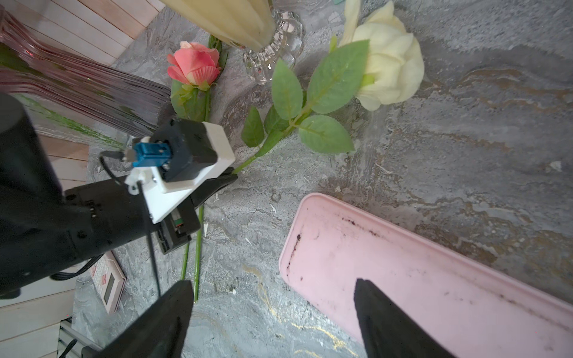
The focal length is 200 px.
State the distance between the gripper fingertips and the pink tray at (x=486, y=316). (Unit: meters) A rough figure will do. 0.14 m
Calculate the tool-frame translation, excluding approach, that aligns the gripper with the pink rose at (x=194, y=70). (Unit: meters) A rough figure will do. 0.12 m to the left; 0.09 m up
If the gripper moves 0.62 m in the direction it points, is it still short of the pink rose at (x=194, y=70), or not? Answer yes or no. no
